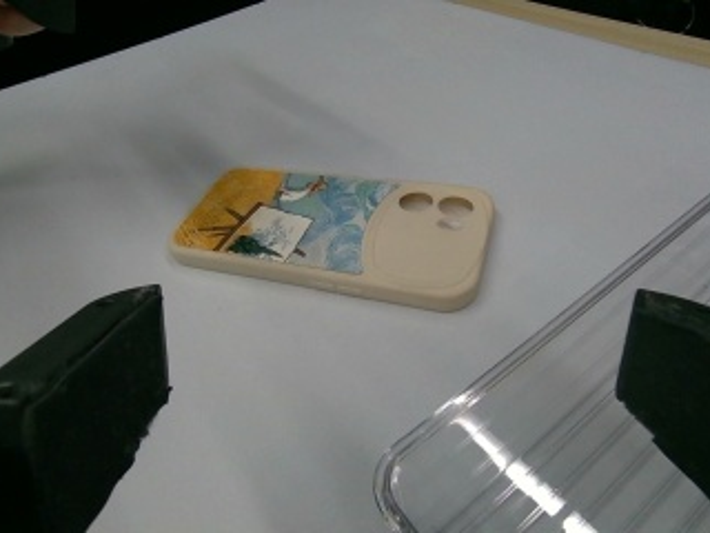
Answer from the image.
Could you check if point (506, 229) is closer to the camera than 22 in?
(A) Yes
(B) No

A

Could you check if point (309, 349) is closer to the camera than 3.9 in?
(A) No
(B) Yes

A

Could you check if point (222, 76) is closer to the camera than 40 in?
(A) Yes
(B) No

A

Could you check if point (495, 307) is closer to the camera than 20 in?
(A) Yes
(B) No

A

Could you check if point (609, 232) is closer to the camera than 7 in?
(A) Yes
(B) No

B

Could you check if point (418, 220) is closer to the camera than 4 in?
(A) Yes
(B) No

B

